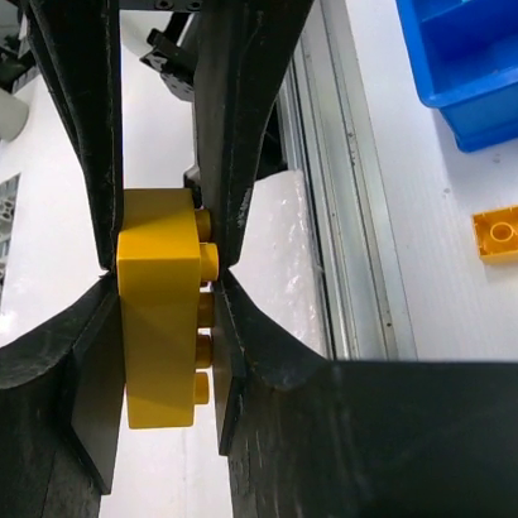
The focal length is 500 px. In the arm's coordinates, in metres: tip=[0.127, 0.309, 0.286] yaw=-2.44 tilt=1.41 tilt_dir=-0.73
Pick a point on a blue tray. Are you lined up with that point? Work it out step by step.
Blue tray: pixel (512, 95)
Going straight down, the gripper lands at: (431, 385)
Offset right in the image ~ 0.099 m
Offset up in the image ~ 0.156 m
Image right, in the arm's axes = (cos(yaw), sin(yaw)) = (cos(-2.44), sin(-2.44)) = (-0.764, -0.645)
Image up, in the arm's axes = (-sin(yaw), cos(yaw)) = (0.645, -0.764)
Move = offset right * image right + offset up * image up = 0.099 * (-0.764, -0.645) + 0.156 * (0.645, -0.764) = (0.025, -0.183) m
Goal = tip + move = (0.127, 0.309) + (0.025, -0.183) = (0.152, 0.126) m
Distance to move = sqrt(0.025**2 + (-0.183)**2) = 0.185 m
Lined up (within 0.02 m)? 0.185 >= 0.02, so no
